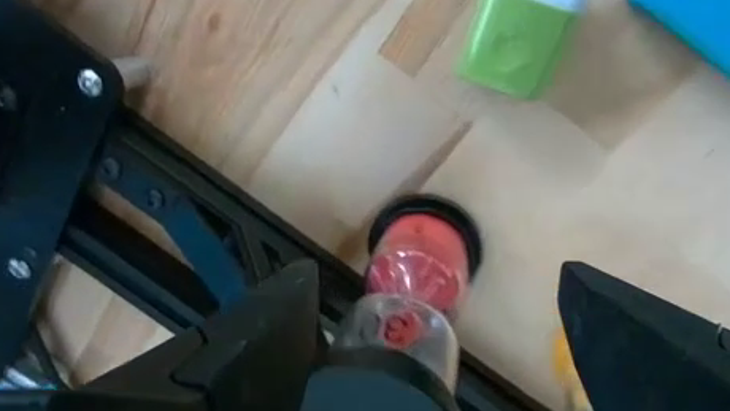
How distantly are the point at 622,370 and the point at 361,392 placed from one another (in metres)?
0.058

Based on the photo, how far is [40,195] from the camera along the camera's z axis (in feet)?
0.727

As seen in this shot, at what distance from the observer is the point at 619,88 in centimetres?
16.9

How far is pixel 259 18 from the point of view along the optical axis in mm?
192

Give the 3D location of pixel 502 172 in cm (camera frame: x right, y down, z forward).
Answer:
(5.2, -1.3, 19.2)

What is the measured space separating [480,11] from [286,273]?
0.097 meters

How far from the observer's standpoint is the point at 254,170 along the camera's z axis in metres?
0.219

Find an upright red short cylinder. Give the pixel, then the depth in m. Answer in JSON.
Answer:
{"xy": [413, 270], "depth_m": 0.169}

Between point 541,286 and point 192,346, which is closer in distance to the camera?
point 192,346

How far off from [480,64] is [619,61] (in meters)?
0.053

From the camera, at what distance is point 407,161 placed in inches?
7.87

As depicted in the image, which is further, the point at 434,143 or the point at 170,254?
the point at 170,254

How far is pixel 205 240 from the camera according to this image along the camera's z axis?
0.197 metres

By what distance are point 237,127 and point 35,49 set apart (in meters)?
0.077

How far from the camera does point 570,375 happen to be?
21.0 centimetres

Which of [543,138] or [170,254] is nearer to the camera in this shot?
[543,138]

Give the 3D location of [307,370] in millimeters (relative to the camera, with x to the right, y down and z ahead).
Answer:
(-11, 31, 98)

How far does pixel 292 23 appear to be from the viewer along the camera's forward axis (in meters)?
0.189
